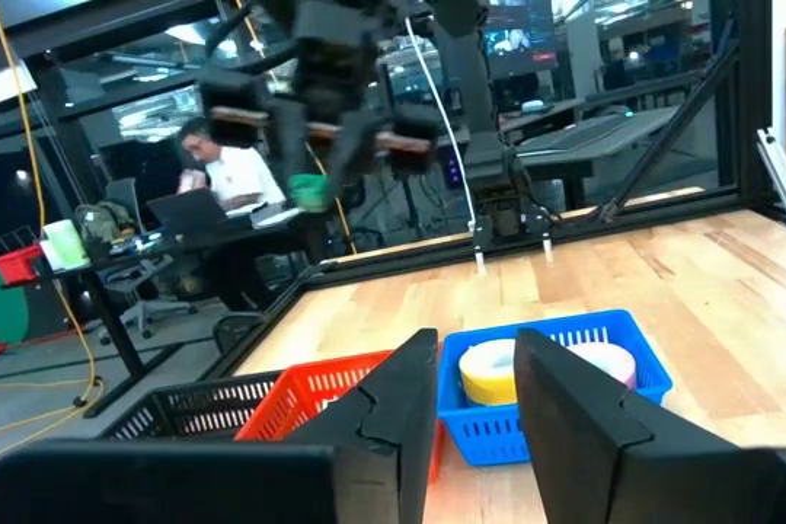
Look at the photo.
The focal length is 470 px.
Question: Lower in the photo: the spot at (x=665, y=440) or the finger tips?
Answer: the spot at (x=665, y=440)

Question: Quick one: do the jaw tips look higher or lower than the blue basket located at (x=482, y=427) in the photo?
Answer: higher

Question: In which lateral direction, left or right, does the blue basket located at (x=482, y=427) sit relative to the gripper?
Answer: right

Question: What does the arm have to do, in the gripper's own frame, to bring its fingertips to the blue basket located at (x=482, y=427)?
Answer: 2.3 centimeters to the right, then 15.1 centimeters down, then 16.1 centimeters forward

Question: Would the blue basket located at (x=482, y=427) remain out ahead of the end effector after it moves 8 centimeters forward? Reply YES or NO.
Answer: YES

